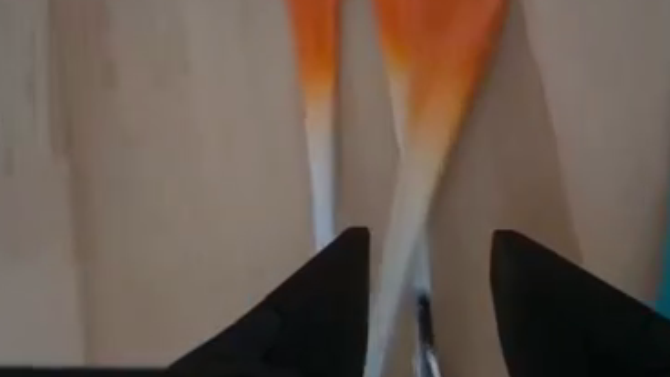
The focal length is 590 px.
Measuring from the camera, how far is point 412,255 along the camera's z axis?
14.0 cm

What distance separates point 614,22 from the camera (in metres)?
0.132

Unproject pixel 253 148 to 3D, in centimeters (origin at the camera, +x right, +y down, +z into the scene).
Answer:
(-2.1, -1.1, 16.0)

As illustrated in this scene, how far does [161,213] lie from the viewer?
168 mm

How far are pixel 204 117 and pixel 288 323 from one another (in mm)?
107

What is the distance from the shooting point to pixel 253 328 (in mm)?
69

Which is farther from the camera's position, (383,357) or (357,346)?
(383,357)

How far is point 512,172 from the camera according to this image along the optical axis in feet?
0.450

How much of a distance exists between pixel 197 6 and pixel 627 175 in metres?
0.123

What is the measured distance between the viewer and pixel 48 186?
18.1 centimetres

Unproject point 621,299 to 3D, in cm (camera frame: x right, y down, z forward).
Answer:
(3.7, 1.4, 7.4)

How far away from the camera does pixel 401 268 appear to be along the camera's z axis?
14.0 cm

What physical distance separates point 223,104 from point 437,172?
0.064 m

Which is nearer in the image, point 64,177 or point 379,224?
point 379,224

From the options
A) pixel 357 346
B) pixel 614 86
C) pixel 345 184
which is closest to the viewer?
pixel 357 346

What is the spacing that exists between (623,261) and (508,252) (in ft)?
0.165

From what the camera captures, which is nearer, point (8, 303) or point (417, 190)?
point (417, 190)

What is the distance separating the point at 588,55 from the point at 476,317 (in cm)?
6.7

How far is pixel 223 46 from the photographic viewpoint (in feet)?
0.544

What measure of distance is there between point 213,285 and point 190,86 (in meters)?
0.055

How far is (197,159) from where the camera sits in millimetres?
165

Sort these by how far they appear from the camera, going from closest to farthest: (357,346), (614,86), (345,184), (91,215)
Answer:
(357,346)
(614,86)
(345,184)
(91,215)

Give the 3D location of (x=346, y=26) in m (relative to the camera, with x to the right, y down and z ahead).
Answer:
(0.003, -0.043, 0.154)
